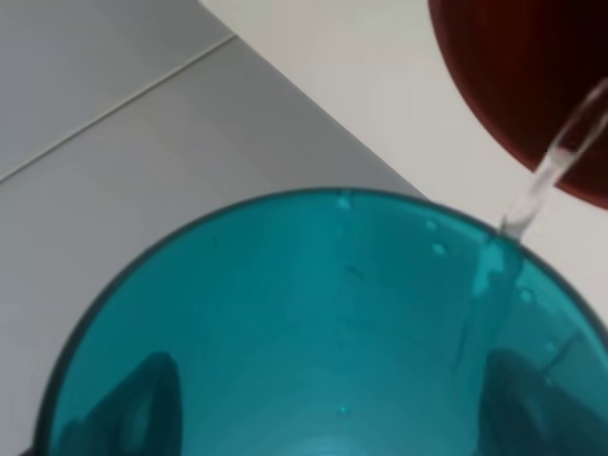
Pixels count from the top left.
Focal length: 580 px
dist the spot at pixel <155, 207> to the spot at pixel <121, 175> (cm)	3.8
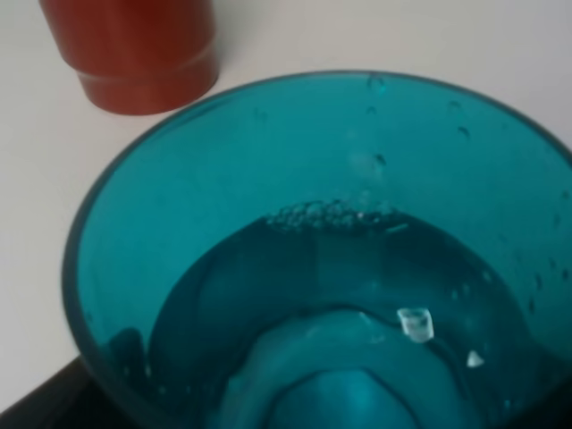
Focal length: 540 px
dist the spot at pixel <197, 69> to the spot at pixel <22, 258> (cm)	11.3
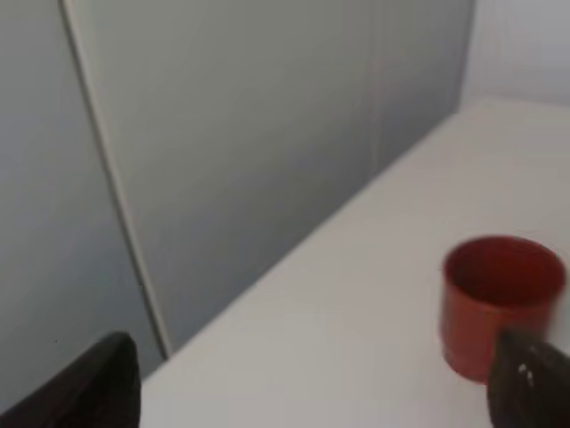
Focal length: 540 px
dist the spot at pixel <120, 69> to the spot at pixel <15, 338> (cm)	24.3
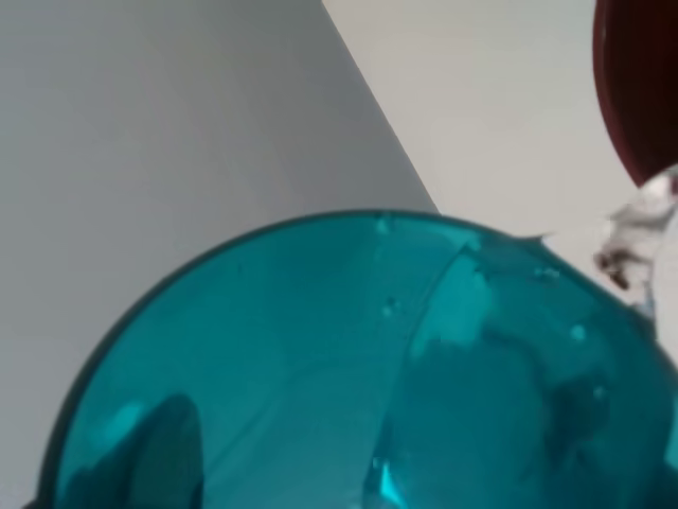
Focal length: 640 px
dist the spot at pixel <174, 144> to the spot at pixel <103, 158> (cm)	4.0
